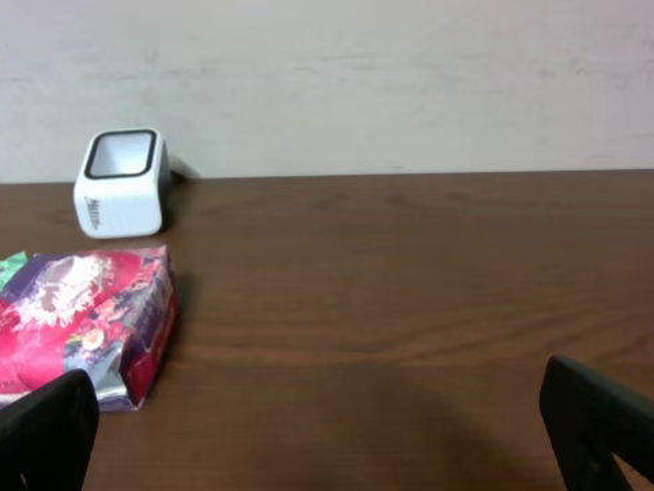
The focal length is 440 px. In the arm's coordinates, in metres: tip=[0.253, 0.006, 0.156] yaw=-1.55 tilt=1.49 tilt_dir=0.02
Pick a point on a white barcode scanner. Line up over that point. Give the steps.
White barcode scanner: pixel (124, 177)
Where the gripper would land: below the picture
Error right in the picture ≈ -0.199 m
Error up in the picture ≈ 0.371 m
Picture right, in the arm's axes = (cos(yaw), sin(yaw)) = (cos(-1.55), sin(-1.55)) = (0.021, -1.000)
Picture up, in the arm's axes = (-sin(yaw), cos(yaw)) = (1.000, 0.021)
Move = error right × picture right + error up × picture up = -0.199 × (0.021, -1.000) + 0.371 × (1.000, 0.021) = (0.367, 0.207) m
New position = tip + move = (0.253, 0.006) + (0.367, 0.207) = (0.620, 0.213) m
Distance to move = √(0.367² + 0.207²) = 0.421 m
Already lined up (within 0.02 m)? 0.421 ≥ 0.02, so no
